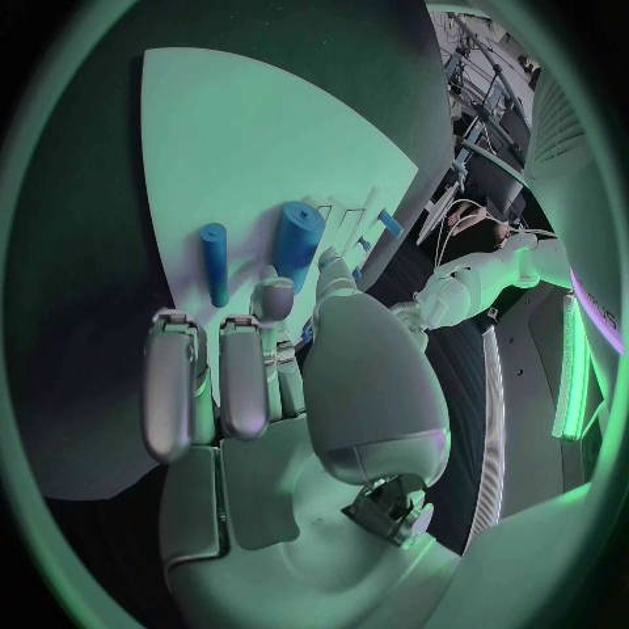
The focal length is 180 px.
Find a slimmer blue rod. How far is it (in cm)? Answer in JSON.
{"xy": [214, 260], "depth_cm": 9.0}
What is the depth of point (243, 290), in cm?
15.1
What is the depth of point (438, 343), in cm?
132.2
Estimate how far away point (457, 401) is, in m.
1.165
